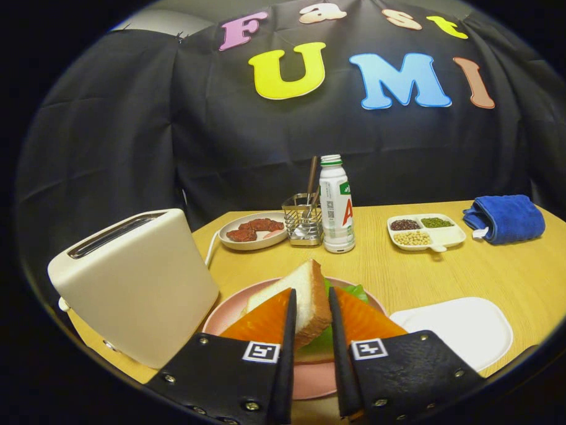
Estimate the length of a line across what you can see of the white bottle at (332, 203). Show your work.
Real span ≈ 5.7 cm
Opposite edges: (320, 205), (352, 202)
Apparent span = √((352 - 320)² + (205 - 202)²) = 32 px
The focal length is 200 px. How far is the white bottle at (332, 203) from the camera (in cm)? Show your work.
Distance = focal length × real span / apparent span = 200 × 5.7 / 32 = 35.6 cm
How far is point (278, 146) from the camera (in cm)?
69.2
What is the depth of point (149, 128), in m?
0.625
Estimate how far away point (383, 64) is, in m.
0.517
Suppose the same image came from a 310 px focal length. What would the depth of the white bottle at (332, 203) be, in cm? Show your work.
Distance = focal length × real span / apparent span = 310 × 5.7 / 32 = 55.2 cm
